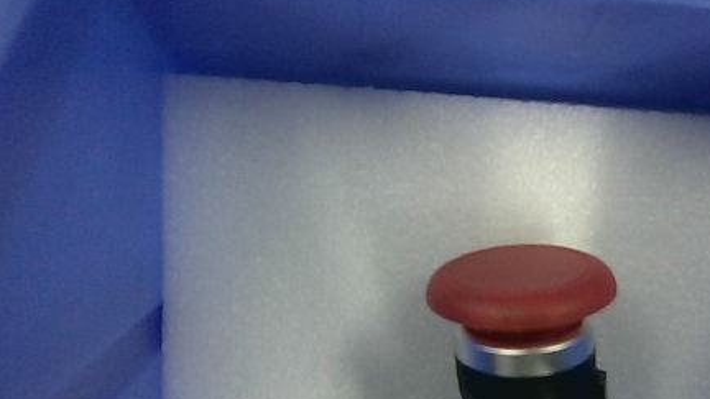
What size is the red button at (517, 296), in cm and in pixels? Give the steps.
Real size: about 3.8 cm
Opposite edges: (428, 296), (613, 296)
Size in pixels = 613 - 428 = 185 px
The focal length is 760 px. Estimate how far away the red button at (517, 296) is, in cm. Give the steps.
Distance from the camera = focal length * real size / size in pixels = 760 * 3.8 / 185 = 15.6 cm
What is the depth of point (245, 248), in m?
0.175
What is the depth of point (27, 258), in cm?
11.5
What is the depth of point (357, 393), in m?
0.183
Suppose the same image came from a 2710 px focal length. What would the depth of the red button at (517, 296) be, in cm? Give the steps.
Distance from the camera = focal length * real size / size in pixels = 2710 * 3.8 / 185 = 55.7 cm
